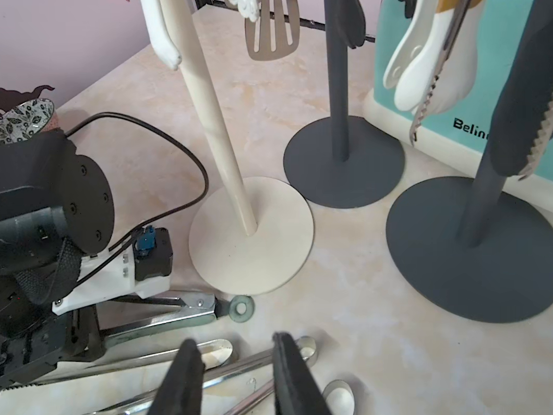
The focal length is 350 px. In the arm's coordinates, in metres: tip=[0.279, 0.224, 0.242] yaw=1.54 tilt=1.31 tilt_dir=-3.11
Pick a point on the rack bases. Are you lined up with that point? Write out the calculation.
Rack bases: at (475, 257)
Going straight down, the gripper lands: below the picture
Gap right in the picture ≈ 0.170 m
Gap up in the picture ≈ 0.142 m
Picture right, in the arm's axes = (cos(yaw), sin(yaw)) = (cos(1.54), sin(1.54)) = (0.031, 1.000)
Picture up, in the arm's axes = (-sin(yaw), cos(yaw)) = (-1.000, 0.031)
Move = gap right × picture right + gap up × picture up = 0.170 × (0.031, 1.000) + 0.142 × (-1.000, 0.031) = (-0.137, 0.174) m
Target = tip + move = (0.279, 0.224) + (-0.137, 0.174) = (0.142, 0.398) m
Distance to move = √((-0.137)² + 0.174²) = 0.221 m
Lined up (within 0.02 m)? 0.221 ≥ 0.02, so no
